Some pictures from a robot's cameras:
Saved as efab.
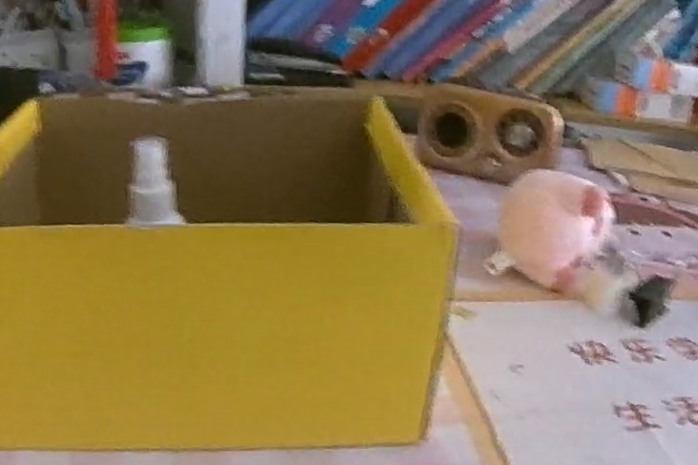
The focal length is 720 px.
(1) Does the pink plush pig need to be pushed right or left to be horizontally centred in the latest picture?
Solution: left
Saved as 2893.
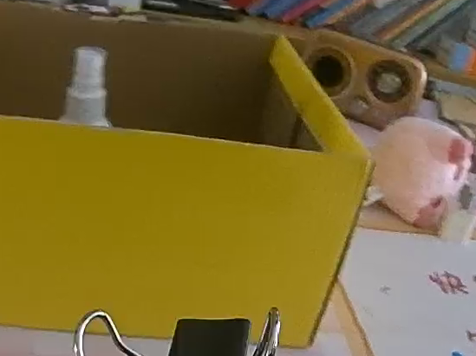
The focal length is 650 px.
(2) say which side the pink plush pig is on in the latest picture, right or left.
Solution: right
